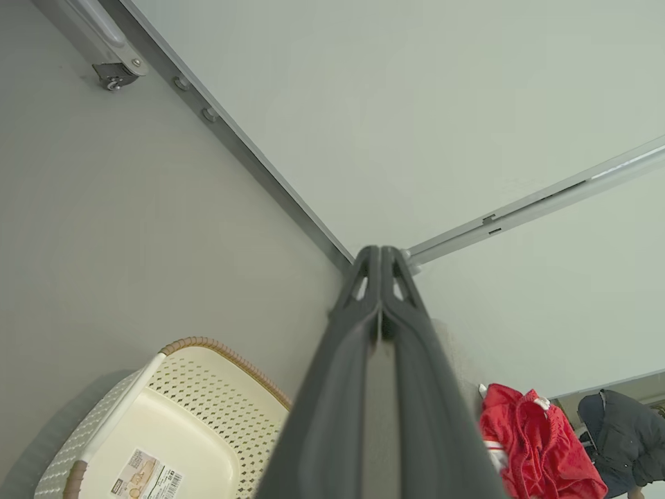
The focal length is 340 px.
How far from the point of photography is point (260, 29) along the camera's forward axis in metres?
0.675

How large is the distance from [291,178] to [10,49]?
0.550m

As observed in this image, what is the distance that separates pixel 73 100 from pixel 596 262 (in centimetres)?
129.3

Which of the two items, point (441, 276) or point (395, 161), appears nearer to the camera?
point (395, 161)

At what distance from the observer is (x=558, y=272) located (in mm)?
957

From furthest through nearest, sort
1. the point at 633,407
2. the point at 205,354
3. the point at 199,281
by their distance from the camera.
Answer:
the point at 633,407, the point at 199,281, the point at 205,354

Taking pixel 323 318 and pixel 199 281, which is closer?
pixel 199 281

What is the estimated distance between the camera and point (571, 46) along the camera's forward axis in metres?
0.597

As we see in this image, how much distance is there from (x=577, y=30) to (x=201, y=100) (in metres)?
0.844

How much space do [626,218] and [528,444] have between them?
2.253 feet

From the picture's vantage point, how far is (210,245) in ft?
2.369

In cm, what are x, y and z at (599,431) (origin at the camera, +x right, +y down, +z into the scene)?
(189.4, 130.6, 219.6)

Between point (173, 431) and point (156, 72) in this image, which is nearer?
point (173, 431)

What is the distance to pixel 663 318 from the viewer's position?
1.010 m

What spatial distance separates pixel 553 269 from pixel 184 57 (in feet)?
3.641

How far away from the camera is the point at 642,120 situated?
0.657 metres

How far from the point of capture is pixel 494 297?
3.472 ft

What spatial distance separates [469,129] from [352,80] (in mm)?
286

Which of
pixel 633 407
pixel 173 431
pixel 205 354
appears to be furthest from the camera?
pixel 633 407

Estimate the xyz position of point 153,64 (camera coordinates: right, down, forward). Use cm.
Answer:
(-40.2, -41.8, 78.0)

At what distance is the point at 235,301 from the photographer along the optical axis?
2.359ft

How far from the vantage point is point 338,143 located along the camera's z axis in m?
0.808

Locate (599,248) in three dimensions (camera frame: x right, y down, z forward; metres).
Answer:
(0.761, -0.002, 0.882)
